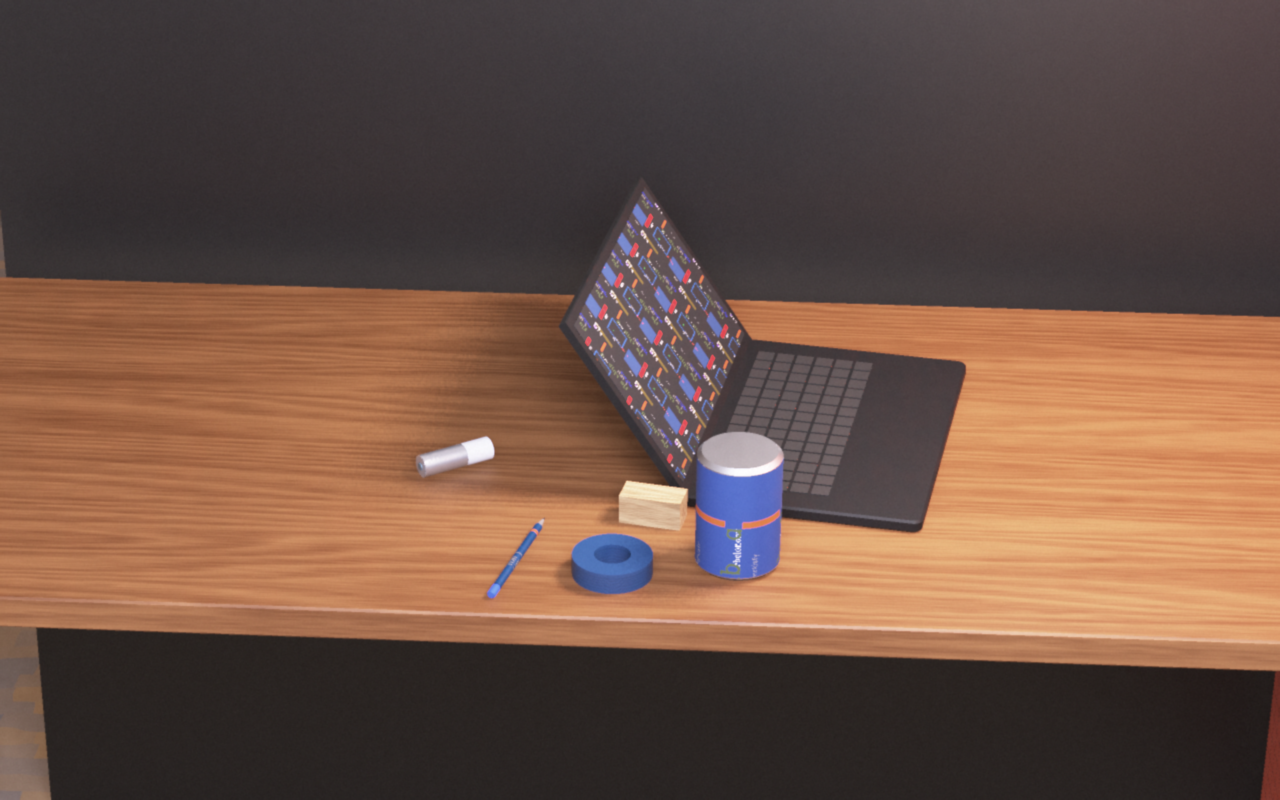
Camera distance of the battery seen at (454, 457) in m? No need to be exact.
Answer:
3.1 m
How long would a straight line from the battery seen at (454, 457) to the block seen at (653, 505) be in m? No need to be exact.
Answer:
0.2 m
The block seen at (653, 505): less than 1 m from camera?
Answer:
no
